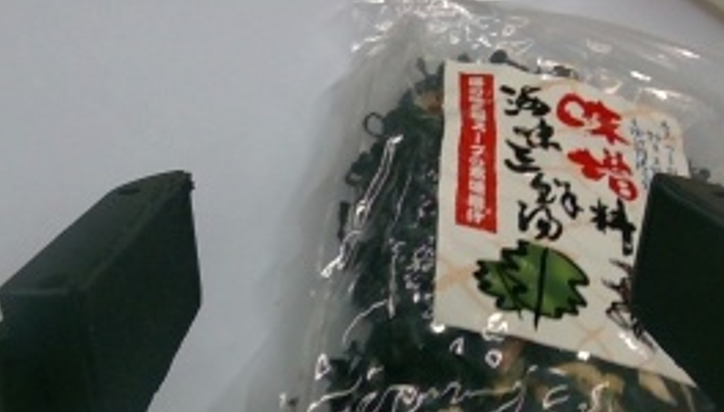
> What is the distance between the camera and the point at (495, 309)?
~15.9 cm
> Which of these two is further from the camera: the point at (281, 103), the point at (187, 289)?
The point at (281, 103)
> Depth of the point at (651, 53) from the viewer?
~28.5 cm
> Which is closer: the point at (692, 215), the point at (4, 221)?
The point at (692, 215)
> camera to the point at (42, 405) distance pls
~7.1 cm
> Quick check: how far is the point at (4, 221) from the point at (281, 103)?
~10.0 cm
